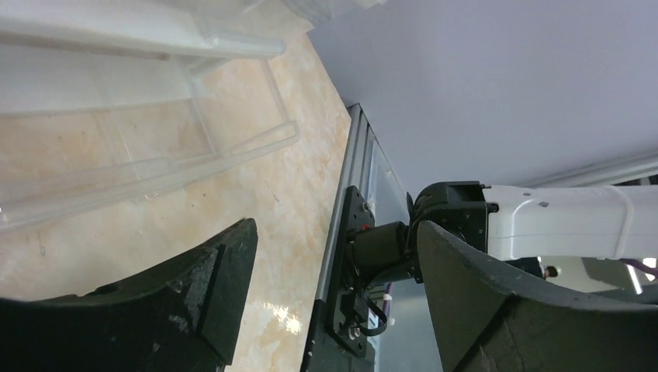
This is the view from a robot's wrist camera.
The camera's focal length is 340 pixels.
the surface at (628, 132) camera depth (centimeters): 57.1
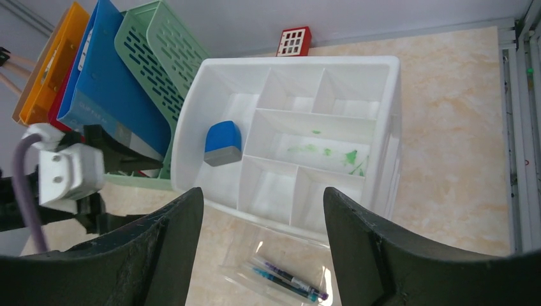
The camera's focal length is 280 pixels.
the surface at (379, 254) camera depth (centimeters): 7.7
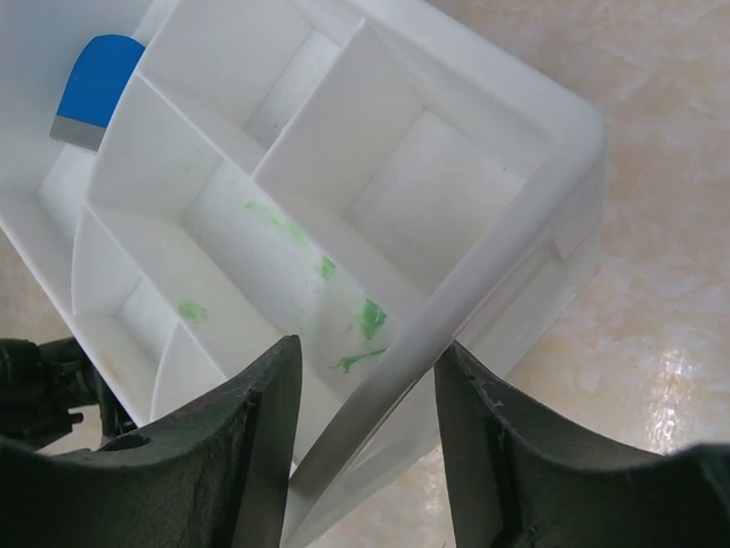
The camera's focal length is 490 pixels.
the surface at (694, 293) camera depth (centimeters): 30.7
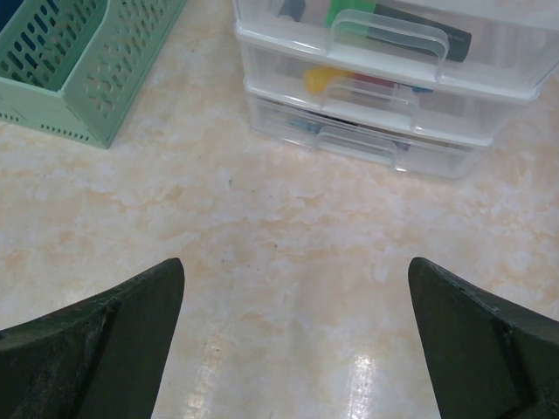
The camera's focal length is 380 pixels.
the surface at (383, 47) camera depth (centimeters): 26.7
